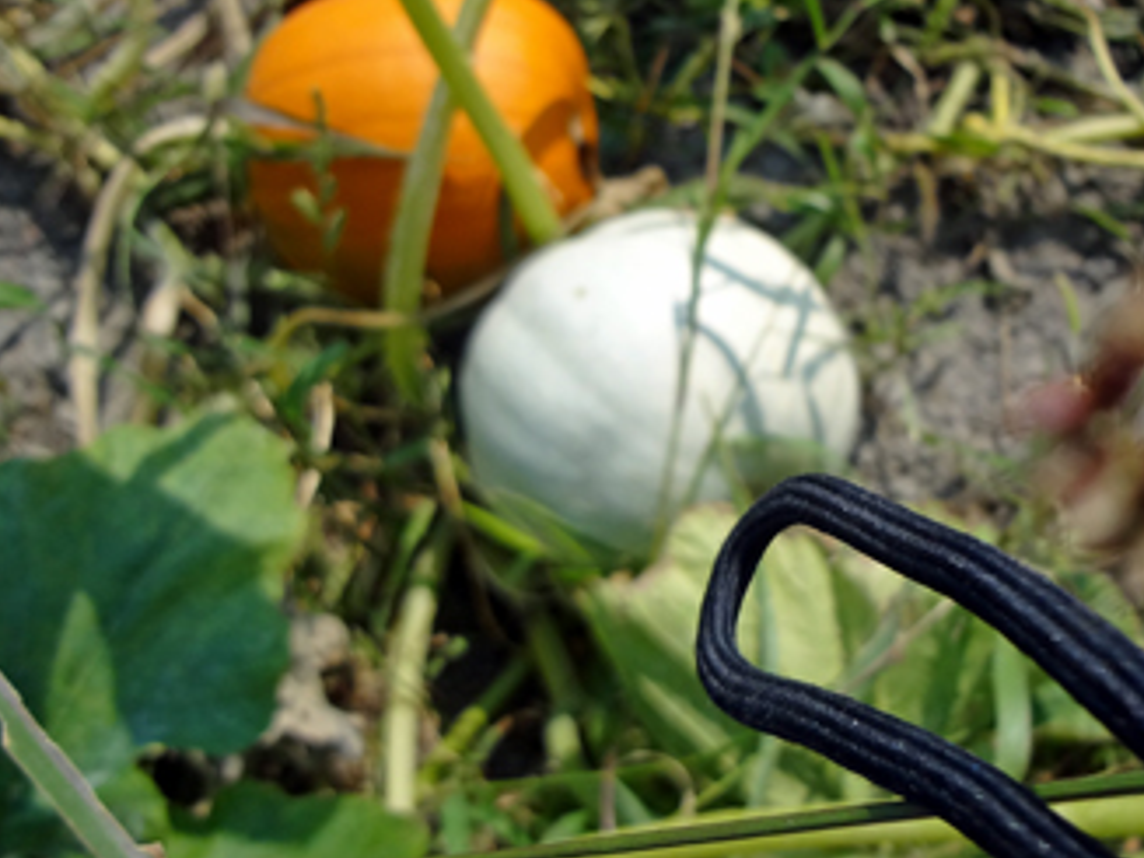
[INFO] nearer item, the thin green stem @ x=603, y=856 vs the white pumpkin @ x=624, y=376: The thin green stem.
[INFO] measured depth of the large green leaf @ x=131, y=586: 0.730 m.
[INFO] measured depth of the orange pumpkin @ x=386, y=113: 0.874 m.
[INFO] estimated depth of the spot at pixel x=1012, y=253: 1.000 m.
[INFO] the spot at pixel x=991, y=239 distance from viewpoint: 0.999 m.
